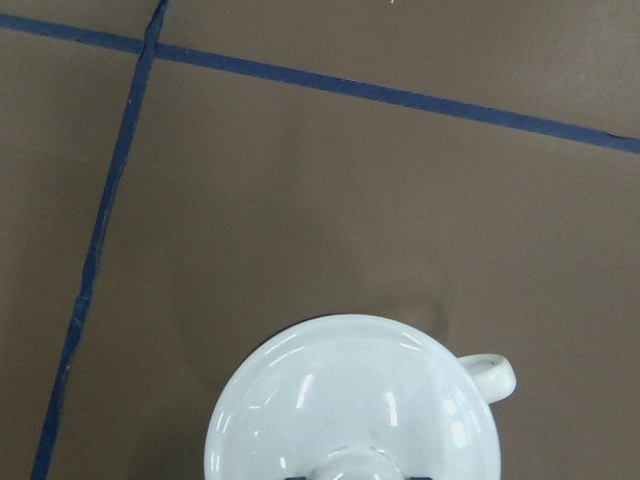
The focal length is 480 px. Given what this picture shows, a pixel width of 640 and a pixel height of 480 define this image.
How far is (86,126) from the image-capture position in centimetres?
30.9

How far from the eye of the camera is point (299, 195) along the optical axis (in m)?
0.300

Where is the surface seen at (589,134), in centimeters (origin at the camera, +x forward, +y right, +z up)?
(29.7, 16.7, 6.5)

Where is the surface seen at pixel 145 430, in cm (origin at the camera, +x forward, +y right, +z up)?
(28.9, -10.4, -11.4)

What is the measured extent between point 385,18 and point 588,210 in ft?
0.570

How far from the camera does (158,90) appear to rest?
0.309 m

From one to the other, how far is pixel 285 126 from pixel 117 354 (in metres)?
0.174

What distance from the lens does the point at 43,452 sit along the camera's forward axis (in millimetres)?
290

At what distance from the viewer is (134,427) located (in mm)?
289

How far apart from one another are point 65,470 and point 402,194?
0.262 metres

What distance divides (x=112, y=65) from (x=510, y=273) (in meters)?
0.282

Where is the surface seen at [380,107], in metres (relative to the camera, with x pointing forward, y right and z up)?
(0.304, 0.038, 0.083)

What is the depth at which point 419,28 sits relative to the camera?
0.307m

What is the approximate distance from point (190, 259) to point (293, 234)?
65mm

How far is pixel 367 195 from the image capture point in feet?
0.980

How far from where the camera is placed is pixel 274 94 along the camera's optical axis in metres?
0.306

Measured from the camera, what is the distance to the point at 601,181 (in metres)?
0.295

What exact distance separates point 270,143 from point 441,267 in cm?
13.0
